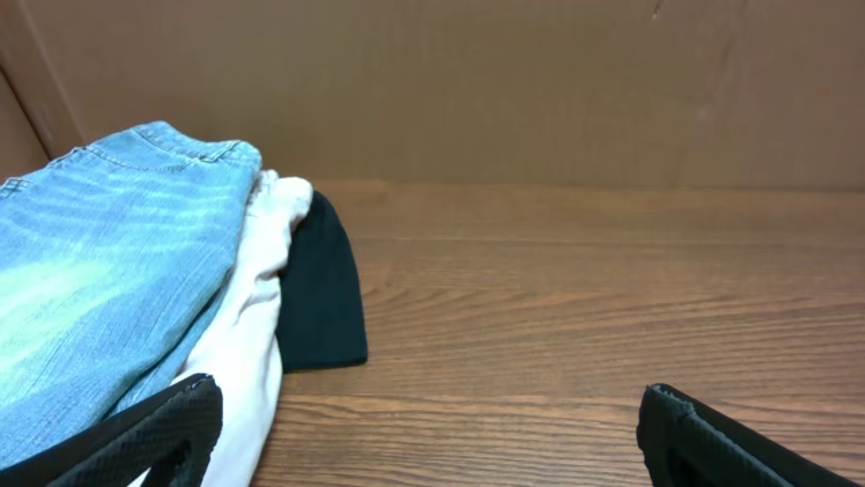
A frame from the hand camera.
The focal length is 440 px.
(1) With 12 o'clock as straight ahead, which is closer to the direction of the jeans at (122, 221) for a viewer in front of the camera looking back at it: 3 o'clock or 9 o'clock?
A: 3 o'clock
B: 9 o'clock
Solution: A
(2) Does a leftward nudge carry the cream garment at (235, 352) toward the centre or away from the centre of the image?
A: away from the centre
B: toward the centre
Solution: A
